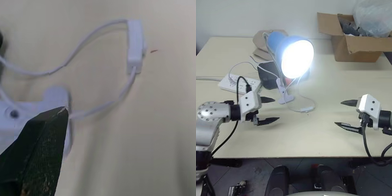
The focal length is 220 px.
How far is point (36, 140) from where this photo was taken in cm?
7.0

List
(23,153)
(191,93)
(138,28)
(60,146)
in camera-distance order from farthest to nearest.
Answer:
(138,28), (191,93), (60,146), (23,153)

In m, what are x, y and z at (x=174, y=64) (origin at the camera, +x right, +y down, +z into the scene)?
(0.073, -0.032, 0.199)

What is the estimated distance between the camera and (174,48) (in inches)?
8.20

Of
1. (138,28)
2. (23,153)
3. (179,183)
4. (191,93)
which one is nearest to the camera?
(23,153)

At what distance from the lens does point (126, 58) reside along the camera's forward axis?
0.220 metres

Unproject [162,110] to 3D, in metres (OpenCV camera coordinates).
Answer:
(0.054, 0.011, 0.177)

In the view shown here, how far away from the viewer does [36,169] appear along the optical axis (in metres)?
0.068

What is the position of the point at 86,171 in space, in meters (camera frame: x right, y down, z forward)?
(-0.008, 0.058, 0.172)

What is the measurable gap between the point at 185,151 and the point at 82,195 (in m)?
0.083

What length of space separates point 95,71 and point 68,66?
0.111 ft

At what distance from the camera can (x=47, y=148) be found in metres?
0.077

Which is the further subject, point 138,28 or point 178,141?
point 138,28

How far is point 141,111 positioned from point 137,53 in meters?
0.058

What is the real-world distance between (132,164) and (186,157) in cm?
4.0

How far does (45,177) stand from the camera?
0.245ft

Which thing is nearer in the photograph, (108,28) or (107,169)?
(107,169)

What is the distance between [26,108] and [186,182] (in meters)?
0.139

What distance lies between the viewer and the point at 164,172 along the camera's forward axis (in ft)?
0.495

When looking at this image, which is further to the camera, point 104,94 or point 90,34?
point 90,34

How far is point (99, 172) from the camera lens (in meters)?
0.168

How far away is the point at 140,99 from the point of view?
190 millimetres

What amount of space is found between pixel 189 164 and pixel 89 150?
7.9 centimetres
